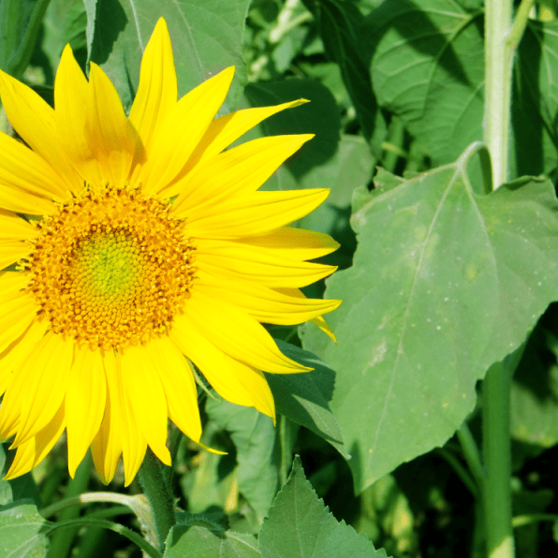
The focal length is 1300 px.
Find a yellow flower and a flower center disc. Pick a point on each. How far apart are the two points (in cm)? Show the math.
Yellow flower: pixel (108, 262), depth: about 58.5 cm
Flower center disc: pixel (110, 270), depth: about 58.4 cm
Gap in the image plane: about 0.4 cm
Depth gap = 58.5 - 58.4 = 0.1 cm
Straight-line distance = sqrt(gap in the image plane^2 + depth gap^2) = sqrt(0.4^2 + 0.1^2) = 0.4 cm
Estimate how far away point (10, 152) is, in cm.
53.9
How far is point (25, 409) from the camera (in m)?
0.55
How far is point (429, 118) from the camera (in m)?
0.80
